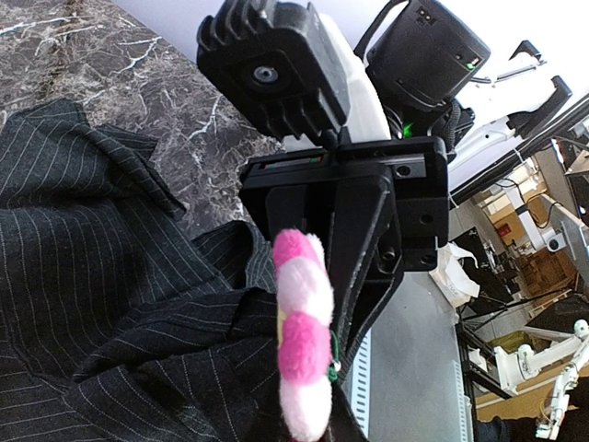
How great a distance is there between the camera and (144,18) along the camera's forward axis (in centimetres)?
49.5

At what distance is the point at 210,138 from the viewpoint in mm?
452

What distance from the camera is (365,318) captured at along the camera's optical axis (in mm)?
128

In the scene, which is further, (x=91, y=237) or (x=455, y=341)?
(x=455, y=341)

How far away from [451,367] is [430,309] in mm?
151

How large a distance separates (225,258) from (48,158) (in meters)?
0.19

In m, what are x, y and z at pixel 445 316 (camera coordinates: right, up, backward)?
(0.406, -0.250, -0.725)

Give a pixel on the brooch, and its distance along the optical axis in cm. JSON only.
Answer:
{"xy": [302, 340], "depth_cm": 6.2}

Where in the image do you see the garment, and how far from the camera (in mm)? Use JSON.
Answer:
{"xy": [101, 276], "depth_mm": 190}

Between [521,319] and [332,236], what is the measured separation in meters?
4.53

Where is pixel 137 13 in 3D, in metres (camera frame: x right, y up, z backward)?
(-0.303, 0.412, -0.487)

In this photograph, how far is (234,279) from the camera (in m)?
0.31

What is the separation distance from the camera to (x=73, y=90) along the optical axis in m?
0.31

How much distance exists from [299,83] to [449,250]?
81.1cm

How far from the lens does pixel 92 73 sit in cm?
34.6

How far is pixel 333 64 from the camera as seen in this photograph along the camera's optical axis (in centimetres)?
9.2

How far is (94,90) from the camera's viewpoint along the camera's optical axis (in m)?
0.34
